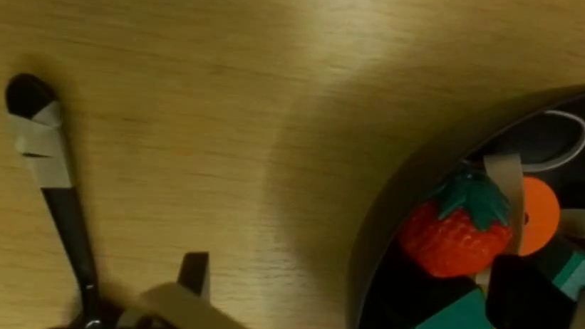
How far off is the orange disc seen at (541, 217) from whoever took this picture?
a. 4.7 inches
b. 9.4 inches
b. 9.4 inches
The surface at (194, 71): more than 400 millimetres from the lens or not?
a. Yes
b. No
b. No
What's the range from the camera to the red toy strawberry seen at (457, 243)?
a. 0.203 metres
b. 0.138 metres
a. 0.203 metres
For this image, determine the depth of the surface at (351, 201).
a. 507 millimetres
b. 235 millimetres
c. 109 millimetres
b. 235 millimetres
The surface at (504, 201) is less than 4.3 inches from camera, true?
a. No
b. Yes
a. No
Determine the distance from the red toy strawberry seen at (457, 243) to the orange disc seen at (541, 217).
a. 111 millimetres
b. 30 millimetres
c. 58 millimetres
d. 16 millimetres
c. 58 millimetres
